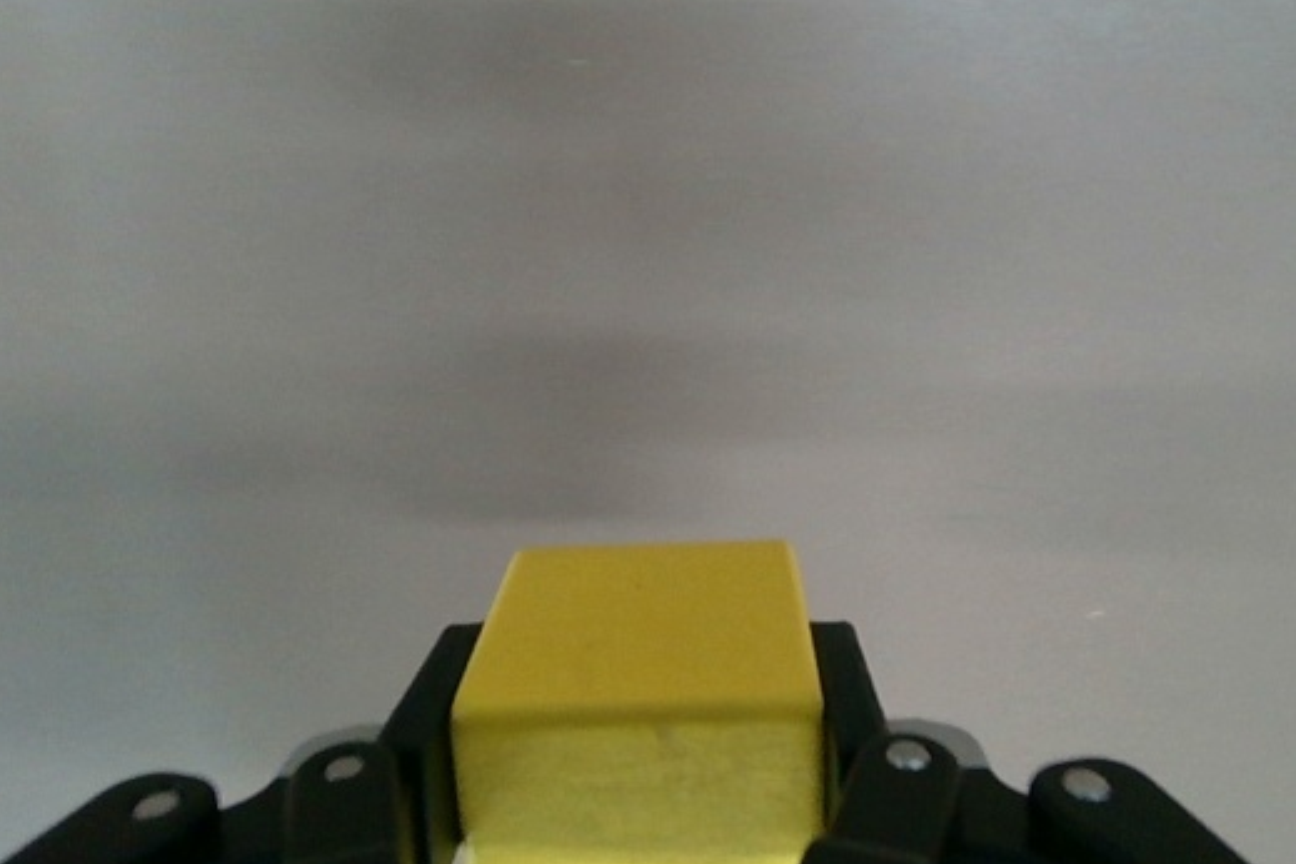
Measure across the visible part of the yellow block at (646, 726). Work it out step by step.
Real span ≈ 4.8 cm
Edges: (453, 726), (820, 726)
Span in pixels = 820 - 453 = 367 px
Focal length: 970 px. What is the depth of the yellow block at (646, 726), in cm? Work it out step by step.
Depth = focal length · real span / span in pixels = 970 · 4.8 / 367 = 12.7 cm
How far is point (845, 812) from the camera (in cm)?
10.2
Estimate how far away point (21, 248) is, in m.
0.279
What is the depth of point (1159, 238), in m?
0.260
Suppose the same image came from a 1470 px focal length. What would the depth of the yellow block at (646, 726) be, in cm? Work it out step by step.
Depth = focal length · real span / span in pixels = 1470 · 4.8 / 367 = 19.2 cm
